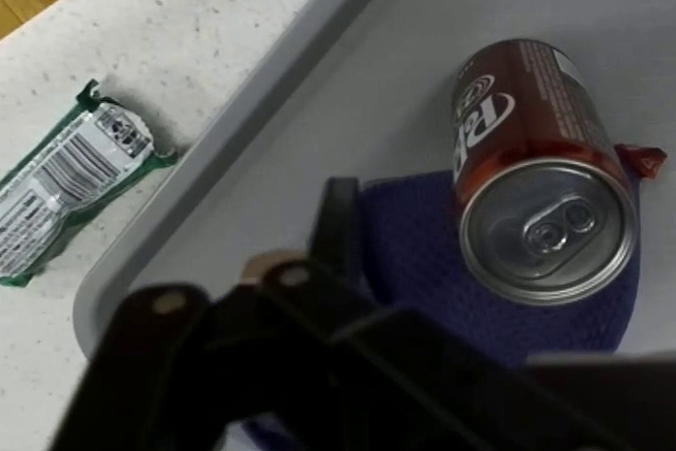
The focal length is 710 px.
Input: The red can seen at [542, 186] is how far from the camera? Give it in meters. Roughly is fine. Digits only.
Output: 0.21
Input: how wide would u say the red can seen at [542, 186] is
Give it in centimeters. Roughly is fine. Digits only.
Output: 5
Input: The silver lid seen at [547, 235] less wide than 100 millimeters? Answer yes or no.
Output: yes
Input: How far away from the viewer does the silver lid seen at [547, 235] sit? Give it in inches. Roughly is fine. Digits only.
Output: 9
